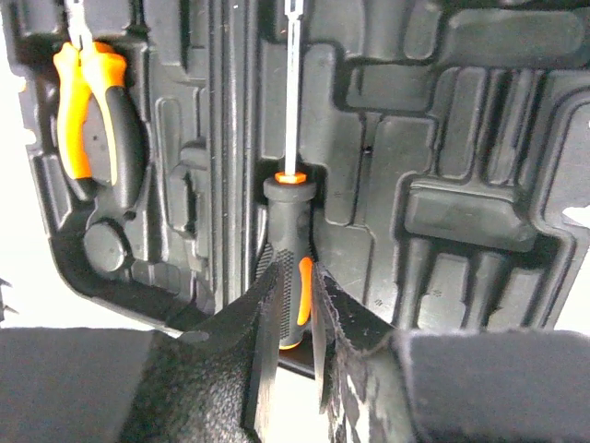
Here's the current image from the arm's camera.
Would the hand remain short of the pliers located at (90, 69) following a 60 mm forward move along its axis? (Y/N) Y
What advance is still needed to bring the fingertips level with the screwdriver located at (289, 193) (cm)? 3.2 cm
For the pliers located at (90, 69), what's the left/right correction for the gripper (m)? left 0.115 m
